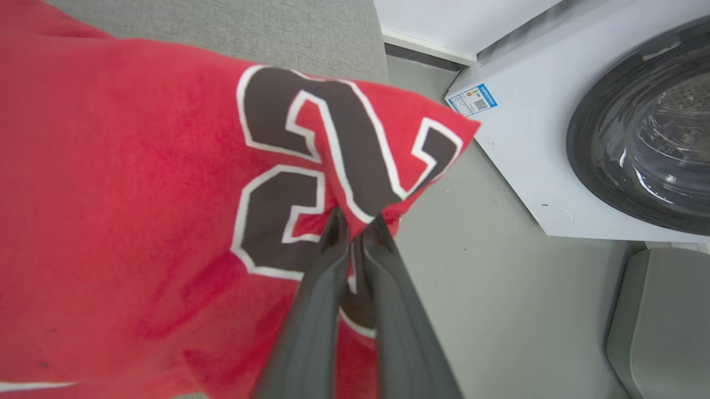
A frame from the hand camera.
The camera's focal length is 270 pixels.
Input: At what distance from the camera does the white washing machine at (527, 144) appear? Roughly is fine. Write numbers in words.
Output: Twenty-three inches.
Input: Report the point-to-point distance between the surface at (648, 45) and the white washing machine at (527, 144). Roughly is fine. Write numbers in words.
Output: Ten inches.
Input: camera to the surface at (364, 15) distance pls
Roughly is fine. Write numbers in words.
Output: Nine inches.
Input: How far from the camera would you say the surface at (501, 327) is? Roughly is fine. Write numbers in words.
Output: Twenty-three inches.
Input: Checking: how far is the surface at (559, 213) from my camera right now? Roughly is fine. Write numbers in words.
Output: Twenty-five inches.
